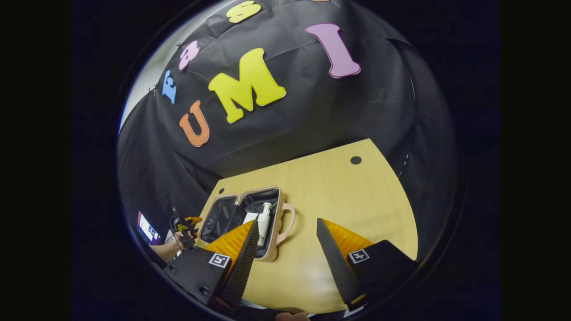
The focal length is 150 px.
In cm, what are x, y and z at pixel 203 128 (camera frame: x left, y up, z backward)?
(46.8, 29.7, -71.7)

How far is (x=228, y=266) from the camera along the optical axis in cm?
6.7

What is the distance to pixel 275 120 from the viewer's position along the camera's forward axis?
2.172 ft

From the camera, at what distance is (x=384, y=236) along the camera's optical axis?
346mm

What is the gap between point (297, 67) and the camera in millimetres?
446

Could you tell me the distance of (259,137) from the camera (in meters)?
0.750

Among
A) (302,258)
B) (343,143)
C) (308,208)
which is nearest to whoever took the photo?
(302,258)

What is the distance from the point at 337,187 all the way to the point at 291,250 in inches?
13.05

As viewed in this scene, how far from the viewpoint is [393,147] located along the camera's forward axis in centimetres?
70.3

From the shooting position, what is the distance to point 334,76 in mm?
457

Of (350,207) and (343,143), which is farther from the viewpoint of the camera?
(343,143)

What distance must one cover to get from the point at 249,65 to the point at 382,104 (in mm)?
646

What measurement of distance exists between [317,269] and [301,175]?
1.612 feet

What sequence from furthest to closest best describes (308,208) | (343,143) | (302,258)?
(343,143) > (308,208) > (302,258)

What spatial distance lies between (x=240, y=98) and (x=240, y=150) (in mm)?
344

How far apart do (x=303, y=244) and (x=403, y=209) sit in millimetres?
385

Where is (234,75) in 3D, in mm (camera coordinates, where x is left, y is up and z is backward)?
(224, 500, -489)

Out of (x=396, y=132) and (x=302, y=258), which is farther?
(x=396, y=132)

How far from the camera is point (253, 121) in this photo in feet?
2.220

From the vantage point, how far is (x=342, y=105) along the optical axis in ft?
1.857

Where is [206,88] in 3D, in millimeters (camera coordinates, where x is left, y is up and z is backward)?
(385, 481, -534)

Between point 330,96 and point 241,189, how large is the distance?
74.2 centimetres

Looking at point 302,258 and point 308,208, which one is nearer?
point 302,258
